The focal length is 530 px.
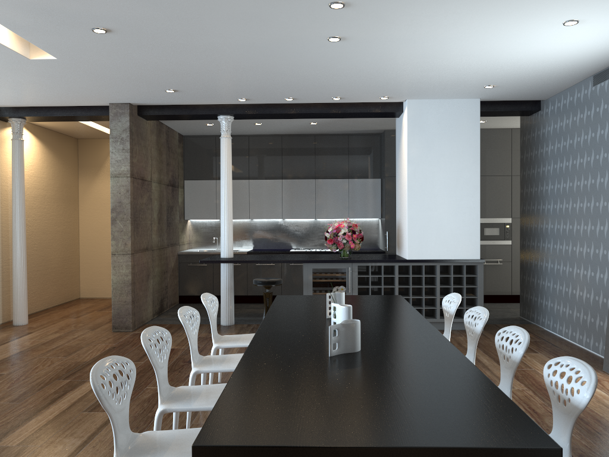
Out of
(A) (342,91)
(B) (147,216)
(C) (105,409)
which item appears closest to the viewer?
(C) (105,409)

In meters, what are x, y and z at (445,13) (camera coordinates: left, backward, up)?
(-1.05, -3.94, 1.60)

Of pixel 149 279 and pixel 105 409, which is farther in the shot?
pixel 149 279

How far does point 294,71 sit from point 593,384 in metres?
4.20

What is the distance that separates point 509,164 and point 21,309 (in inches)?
314

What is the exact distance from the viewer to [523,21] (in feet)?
13.5

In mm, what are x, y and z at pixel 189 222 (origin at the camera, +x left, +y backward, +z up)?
(2173, -9960, 107)

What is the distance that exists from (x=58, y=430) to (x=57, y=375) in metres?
1.46

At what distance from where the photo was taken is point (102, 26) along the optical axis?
4160 millimetres

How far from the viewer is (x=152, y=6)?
377cm

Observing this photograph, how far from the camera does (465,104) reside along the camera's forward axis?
22.2 ft

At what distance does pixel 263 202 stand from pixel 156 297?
2.65 m

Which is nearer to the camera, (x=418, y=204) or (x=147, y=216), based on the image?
(x=418, y=204)

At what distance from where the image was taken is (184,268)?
9.19 meters

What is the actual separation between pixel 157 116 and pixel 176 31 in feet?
10.3

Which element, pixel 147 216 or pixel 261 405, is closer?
pixel 261 405

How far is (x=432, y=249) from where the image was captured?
268 inches

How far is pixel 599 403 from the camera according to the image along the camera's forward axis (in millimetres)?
4171

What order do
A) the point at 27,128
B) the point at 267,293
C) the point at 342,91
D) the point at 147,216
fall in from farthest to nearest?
the point at 27,128 → the point at 147,216 → the point at 267,293 → the point at 342,91

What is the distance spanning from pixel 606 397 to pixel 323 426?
3478 millimetres

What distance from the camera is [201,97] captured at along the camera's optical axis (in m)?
6.59

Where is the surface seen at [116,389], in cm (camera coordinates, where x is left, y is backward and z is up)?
(163, -458, -140)

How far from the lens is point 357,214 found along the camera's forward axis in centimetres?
950
